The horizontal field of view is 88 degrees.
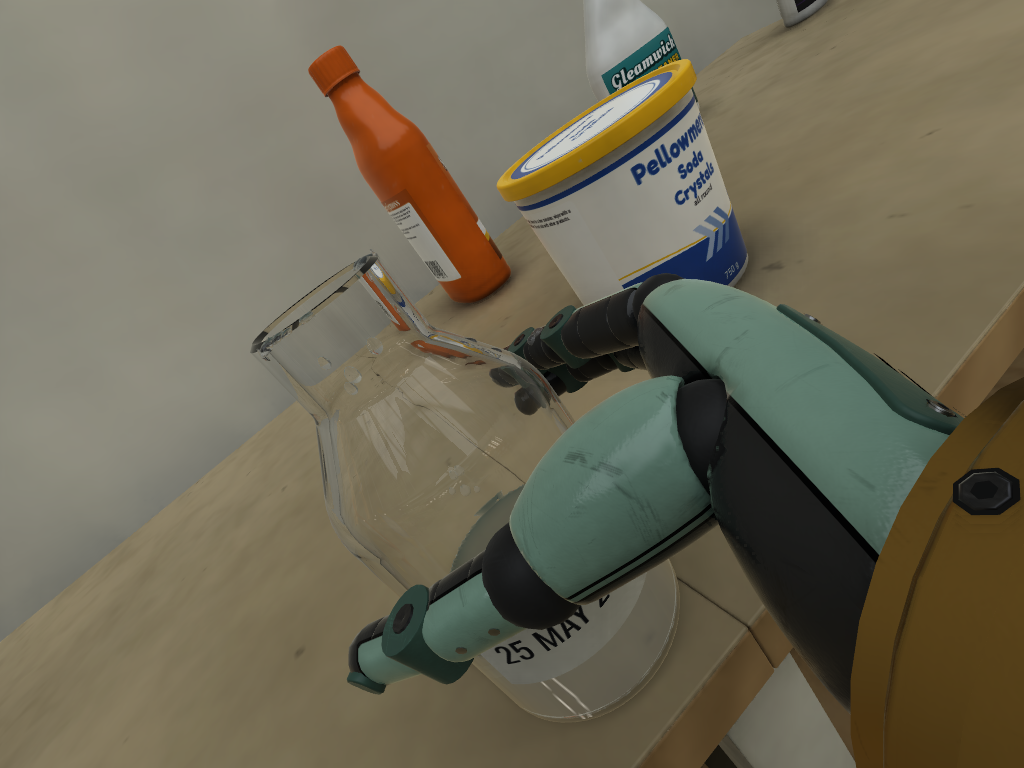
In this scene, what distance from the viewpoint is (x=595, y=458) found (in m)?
0.08

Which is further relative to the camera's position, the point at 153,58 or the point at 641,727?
the point at 153,58

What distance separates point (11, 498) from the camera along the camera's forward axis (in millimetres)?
589

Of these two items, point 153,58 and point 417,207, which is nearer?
point 417,207

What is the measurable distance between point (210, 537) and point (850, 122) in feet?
1.94

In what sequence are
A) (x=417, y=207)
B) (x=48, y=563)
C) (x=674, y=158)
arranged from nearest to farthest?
(x=674, y=158) < (x=417, y=207) < (x=48, y=563)

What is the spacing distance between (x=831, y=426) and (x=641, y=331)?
0.05 meters

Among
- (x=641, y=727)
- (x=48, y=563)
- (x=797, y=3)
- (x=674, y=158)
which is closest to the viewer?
(x=641, y=727)

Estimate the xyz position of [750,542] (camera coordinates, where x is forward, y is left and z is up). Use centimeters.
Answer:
(6.3, -2.8, -1.9)

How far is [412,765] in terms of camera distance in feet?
0.58

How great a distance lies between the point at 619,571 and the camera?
0.08m

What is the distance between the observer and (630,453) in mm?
76

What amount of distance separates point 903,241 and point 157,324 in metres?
0.70

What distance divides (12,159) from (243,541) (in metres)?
0.48

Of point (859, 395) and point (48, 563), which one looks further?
point (48, 563)

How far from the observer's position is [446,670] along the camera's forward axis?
4.02 inches

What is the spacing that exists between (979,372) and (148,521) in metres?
0.73

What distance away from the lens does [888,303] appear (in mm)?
219

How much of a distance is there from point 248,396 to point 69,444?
0.619 feet

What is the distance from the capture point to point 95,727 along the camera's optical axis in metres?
0.31

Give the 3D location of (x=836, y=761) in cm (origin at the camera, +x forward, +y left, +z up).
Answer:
(24.2, -14.7, -17.1)

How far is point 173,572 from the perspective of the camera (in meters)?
0.44

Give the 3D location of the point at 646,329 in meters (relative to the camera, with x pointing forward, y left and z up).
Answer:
(0.103, -0.026, 0.010)
